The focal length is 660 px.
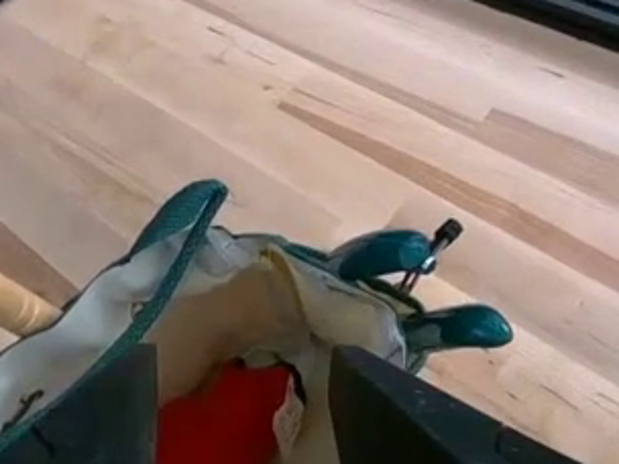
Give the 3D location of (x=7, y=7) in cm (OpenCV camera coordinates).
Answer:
(-26.4, -19.8, 54.6)

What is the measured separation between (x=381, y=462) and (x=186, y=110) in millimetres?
406

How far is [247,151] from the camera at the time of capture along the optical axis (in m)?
0.44

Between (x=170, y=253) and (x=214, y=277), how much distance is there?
0.067ft

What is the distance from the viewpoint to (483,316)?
0.21 meters

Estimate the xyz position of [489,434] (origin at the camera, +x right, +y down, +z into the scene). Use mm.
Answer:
(19, 22, 76)

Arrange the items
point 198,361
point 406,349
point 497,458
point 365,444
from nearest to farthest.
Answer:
point 497,458 < point 365,444 < point 406,349 < point 198,361

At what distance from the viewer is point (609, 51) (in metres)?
0.44

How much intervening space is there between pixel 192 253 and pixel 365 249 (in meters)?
0.06

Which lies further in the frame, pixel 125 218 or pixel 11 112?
pixel 11 112

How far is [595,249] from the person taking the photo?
0.38 metres

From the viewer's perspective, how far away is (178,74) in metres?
0.48

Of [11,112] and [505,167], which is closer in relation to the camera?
[505,167]

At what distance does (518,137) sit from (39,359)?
307mm

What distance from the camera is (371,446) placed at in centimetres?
8.9

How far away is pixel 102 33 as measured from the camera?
1.679ft

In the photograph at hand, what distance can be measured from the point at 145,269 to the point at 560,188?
0.846 feet

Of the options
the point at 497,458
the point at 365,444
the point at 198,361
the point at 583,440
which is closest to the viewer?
the point at 497,458

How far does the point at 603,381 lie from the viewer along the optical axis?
1.143ft

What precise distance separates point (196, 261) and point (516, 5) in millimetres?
316

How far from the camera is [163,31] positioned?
0.50 metres

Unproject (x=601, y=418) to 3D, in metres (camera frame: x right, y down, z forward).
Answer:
(0.137, 0.090, 0.340)

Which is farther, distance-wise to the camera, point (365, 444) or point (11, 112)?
point (11, 112)
